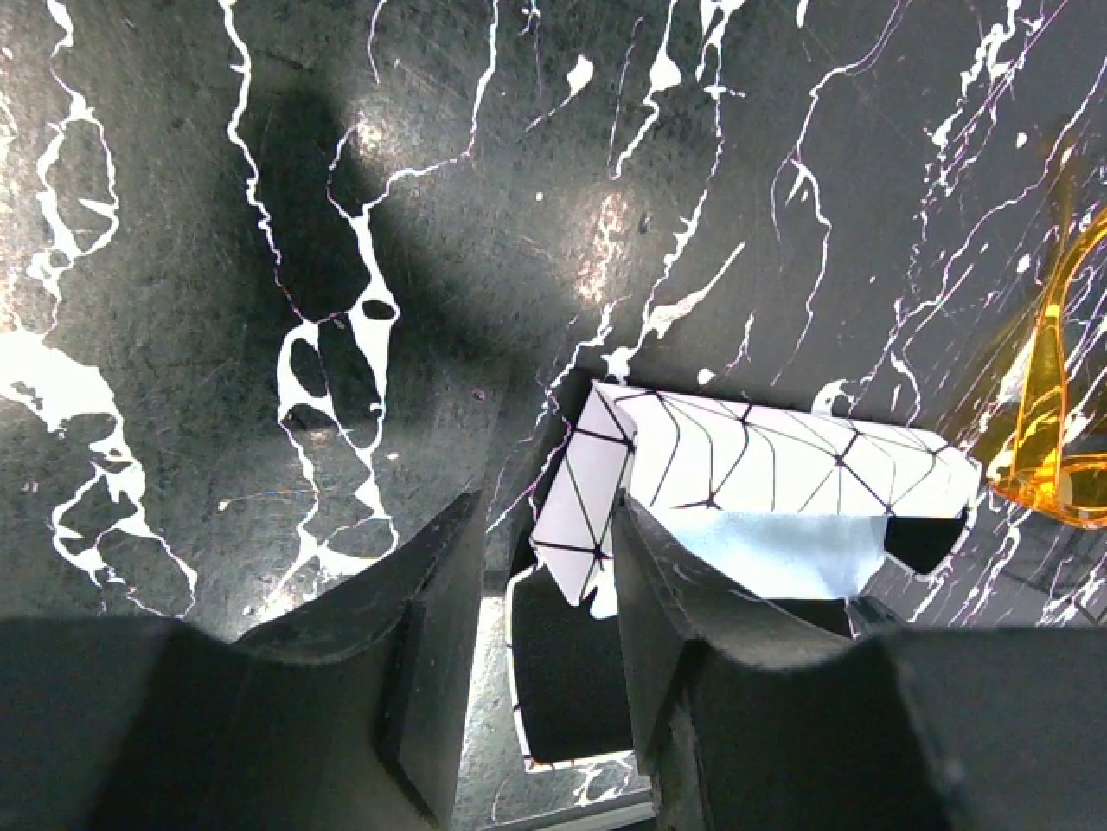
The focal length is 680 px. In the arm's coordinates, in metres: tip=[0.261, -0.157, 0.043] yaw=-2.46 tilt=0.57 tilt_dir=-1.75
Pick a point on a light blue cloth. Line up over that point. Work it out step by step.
Light blue cloth: pixel (782, 554)
Where the gripper would land: (491, 438)
Gap right in the picture ≈ 0.102 m
Gap up in the picture ≈ -0.066 m
Picture right, in the arm's axes = (cos(yaw), sin(yaw)) = (cos(-2.46), sin(-2.46)) = (-0.777, -0.630)
Picture up, in the arm's axes = (-sin(yaw), cos(yaw)) = (0.630, -0.777)
Move = gap right * picture right + gap up * picture up = 0.102 * (-0.777, -0.630) + (-0.066) * (0.630, -0.777) = (-0.121, -0.013) m
Target = tip + move = (0.261, -0.157) + (-0.121, -0.013) = (0.140, -0.170) m
Distance to move = sqrt((-0.121)^2 + (-0.013)^2) = 0.122 m
Lined up before moving (within 0.02 m)? 0.122 >= 0.02, so no
